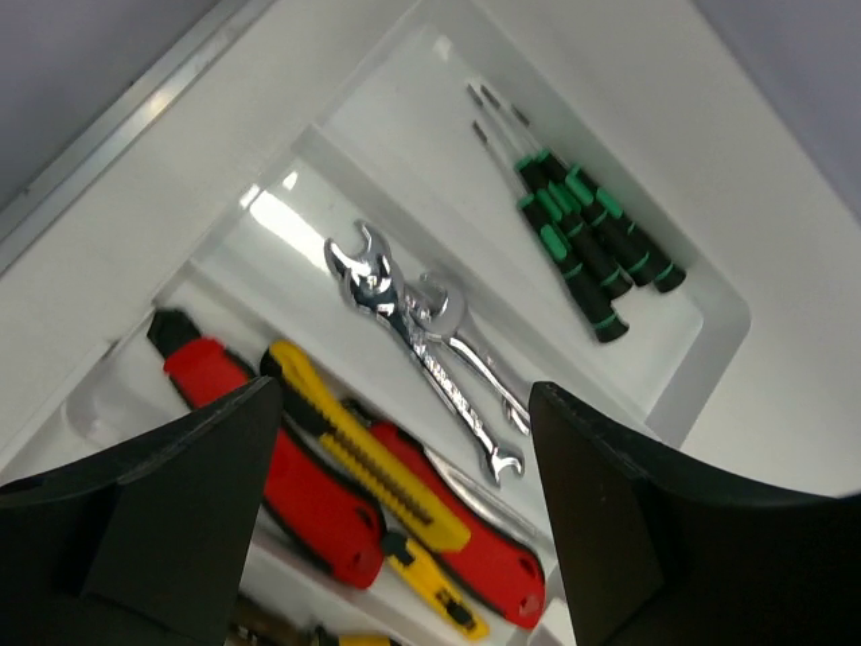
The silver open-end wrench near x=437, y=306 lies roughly 14 cm from the fingertips.
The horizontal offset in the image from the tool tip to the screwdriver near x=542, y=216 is 7 cm to the right.
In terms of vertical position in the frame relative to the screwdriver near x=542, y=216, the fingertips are further down.
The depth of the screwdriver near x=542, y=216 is 30 cm.
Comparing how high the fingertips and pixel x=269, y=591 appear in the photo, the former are higher.
